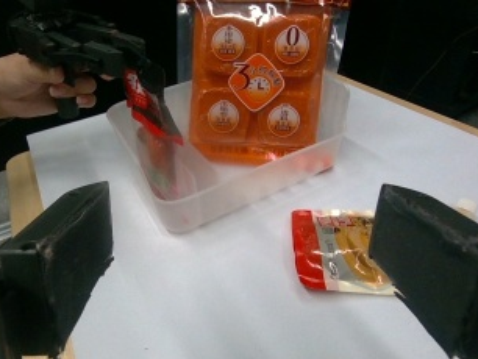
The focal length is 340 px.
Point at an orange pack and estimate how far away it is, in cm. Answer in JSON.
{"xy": [260, 42], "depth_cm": 36.4}
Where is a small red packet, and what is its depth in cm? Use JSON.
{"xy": [335, 266], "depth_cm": 27.3}
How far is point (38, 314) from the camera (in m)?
0.060
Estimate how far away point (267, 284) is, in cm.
28.3
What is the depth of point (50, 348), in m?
0.062
